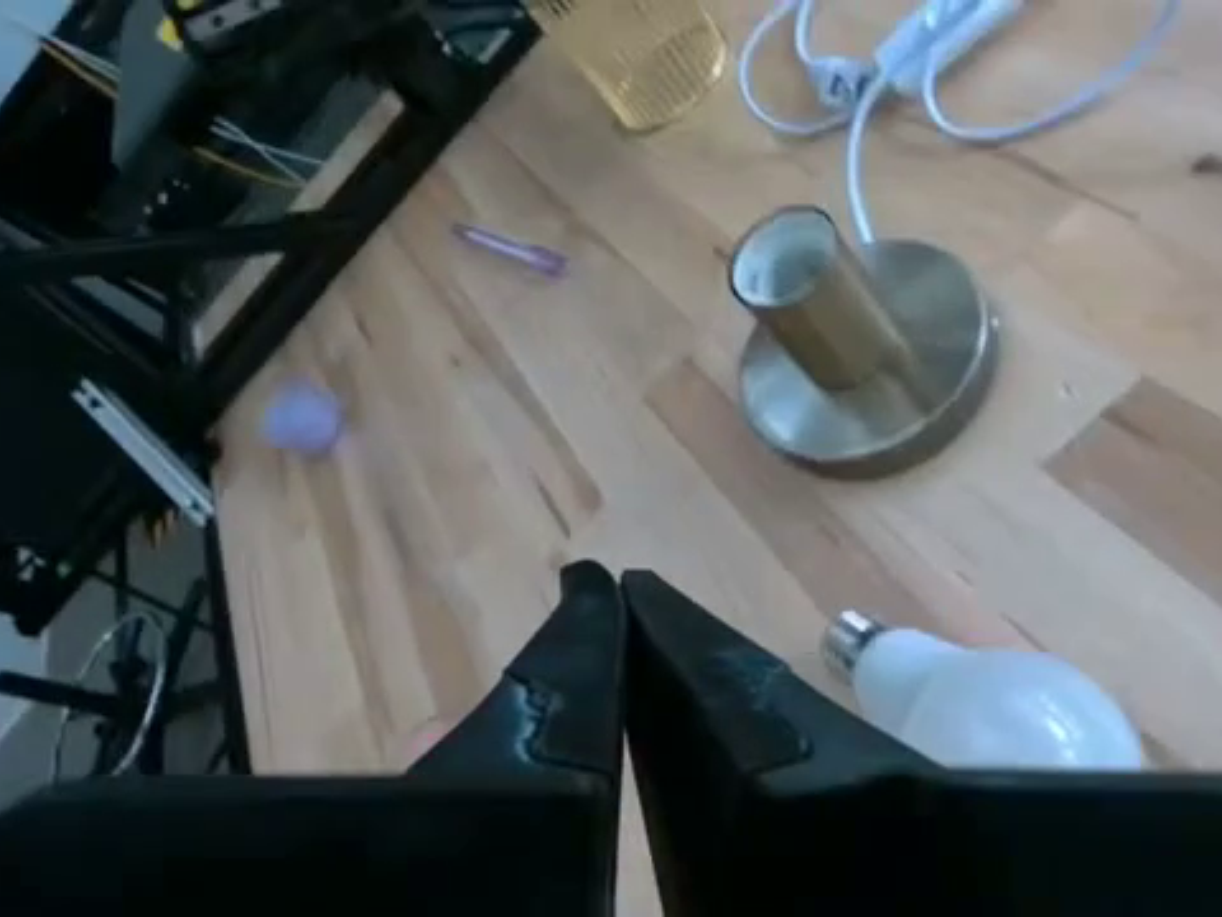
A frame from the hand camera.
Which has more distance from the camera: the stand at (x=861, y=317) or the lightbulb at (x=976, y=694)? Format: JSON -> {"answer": "stand"}
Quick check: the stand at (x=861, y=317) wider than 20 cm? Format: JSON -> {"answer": false}
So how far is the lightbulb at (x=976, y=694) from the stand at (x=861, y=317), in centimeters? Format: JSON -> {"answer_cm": 12.8}
